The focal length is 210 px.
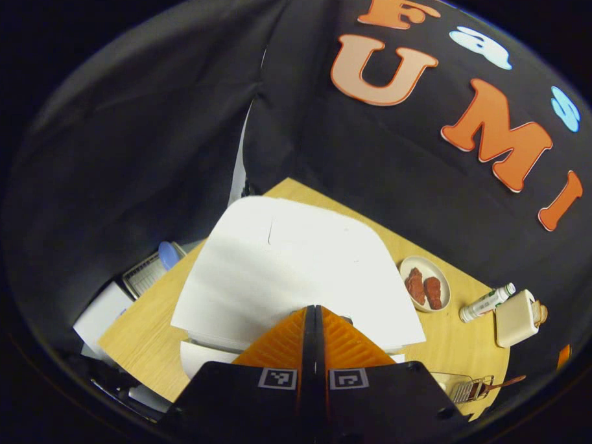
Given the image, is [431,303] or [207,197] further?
[207,197]

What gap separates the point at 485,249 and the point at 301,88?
0.961 m

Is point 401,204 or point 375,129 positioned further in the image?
point 401,204

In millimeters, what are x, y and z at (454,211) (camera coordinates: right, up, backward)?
(529, 44, -545)

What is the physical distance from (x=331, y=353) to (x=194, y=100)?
0.766 m

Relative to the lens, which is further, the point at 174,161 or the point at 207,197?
the point at 207,197

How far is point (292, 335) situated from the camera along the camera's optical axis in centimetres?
10.7

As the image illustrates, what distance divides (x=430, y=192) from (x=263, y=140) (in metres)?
0.713

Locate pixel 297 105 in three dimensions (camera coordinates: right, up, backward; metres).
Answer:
(-0.005, 0.504, -0.673)

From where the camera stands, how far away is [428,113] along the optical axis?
1.433 ft

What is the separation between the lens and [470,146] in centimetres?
40.9

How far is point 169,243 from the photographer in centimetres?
89.3

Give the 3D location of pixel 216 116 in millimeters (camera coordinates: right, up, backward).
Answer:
(-309, 456, -653)

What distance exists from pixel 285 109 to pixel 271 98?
9.1 centimetres

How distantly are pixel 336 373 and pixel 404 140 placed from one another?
671mm

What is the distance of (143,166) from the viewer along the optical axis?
505 mm

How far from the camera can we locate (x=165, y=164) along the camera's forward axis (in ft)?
1.936

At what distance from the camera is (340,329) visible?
0.367ft

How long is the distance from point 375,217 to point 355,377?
0.746 m

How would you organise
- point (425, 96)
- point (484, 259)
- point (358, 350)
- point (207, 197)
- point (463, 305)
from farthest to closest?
point (207, 197)
point (484, 259)
point (463, 305)
point (425, 96)
point (358, 350)

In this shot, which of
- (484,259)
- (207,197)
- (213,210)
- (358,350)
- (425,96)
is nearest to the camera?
(358,350)

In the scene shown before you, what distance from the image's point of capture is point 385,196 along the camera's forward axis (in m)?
0.675

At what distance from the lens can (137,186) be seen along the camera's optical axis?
527mm
